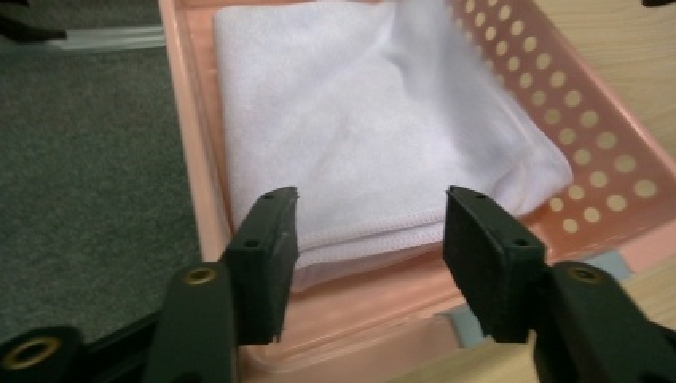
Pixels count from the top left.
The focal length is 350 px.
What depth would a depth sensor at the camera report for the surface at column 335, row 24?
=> 238 mm
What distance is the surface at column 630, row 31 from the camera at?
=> 393 mm
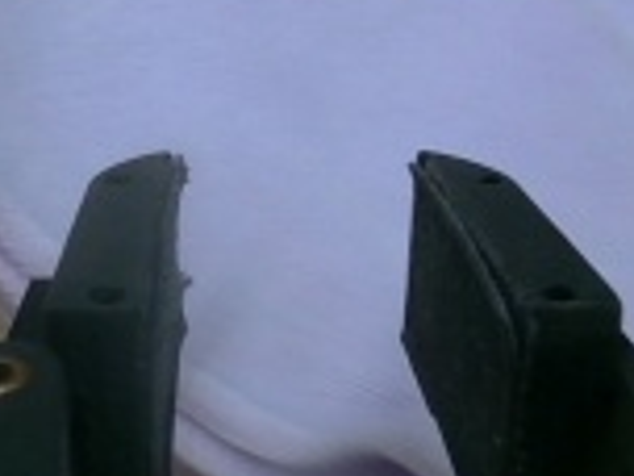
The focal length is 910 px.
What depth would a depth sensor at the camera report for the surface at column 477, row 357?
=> 86 mm
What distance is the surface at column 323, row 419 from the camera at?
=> 157 mm
